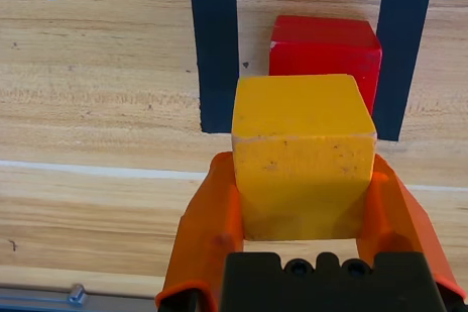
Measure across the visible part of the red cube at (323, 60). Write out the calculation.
True span ≈ 4.0 cm
Endpoints: (269, 52), (381, 69)
Span in pixels = √((381 - 269)² + (69 - 52)²) = 113 px
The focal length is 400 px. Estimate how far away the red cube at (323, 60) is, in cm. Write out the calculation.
Depth = focal length × true span / span in pixels = 400 × 4.0 / 113 = 14.2 cm
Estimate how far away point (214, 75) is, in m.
0.190
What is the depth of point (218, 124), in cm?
20.5
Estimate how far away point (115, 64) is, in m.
0.190
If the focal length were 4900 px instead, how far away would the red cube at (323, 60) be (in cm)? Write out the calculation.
Depth = focal length × true span / span in pixels = 4900 × 4.0 / 113 = 173.5 cm
